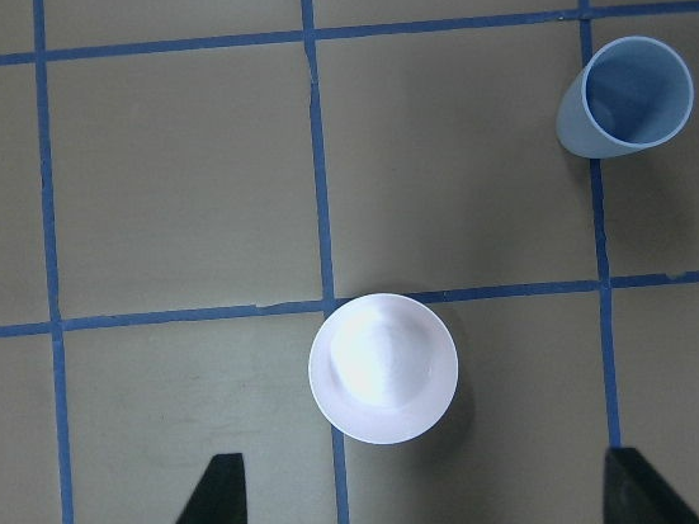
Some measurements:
Q: What's the straight-line gap from fingertip to the cup near [629, 100], in millimetres? Number only.
A: 412
